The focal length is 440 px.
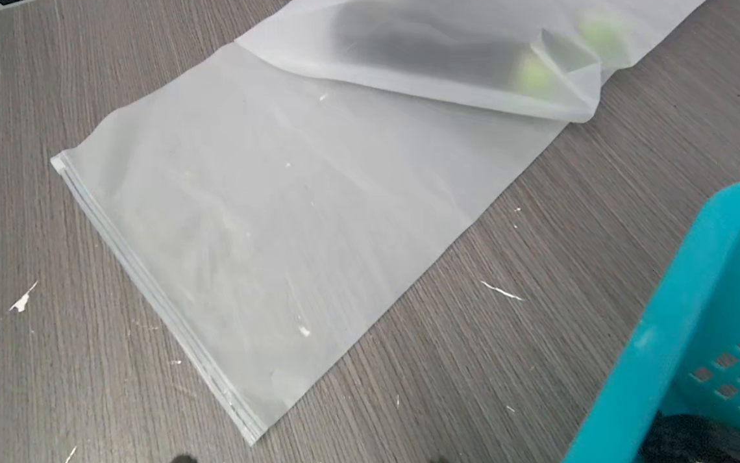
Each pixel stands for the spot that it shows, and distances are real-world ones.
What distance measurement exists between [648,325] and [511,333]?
10.9cm

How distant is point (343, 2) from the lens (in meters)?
0.385

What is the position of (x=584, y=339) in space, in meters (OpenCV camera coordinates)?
(0.113, 0.054, 0.250)

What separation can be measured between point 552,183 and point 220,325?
8.87 inches

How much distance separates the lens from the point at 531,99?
1.083 feet

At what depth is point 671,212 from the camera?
0.954 feet

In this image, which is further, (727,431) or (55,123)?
(55,123)

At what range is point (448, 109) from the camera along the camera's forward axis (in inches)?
12.80

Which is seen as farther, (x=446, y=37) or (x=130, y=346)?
(x=446, y=37)

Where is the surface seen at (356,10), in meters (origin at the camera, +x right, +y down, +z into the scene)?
(-0.015, -0.179, 0.379)

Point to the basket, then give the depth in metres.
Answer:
(628,362), 0.138 metres

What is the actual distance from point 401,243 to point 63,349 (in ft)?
0.677

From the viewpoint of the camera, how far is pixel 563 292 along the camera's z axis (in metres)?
0.262

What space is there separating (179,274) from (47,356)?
0.084 metres

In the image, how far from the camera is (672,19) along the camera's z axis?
0.382 metres

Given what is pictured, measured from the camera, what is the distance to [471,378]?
9.36 inches

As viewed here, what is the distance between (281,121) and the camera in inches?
12.48

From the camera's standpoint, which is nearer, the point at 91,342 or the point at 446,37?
the point at 91,342
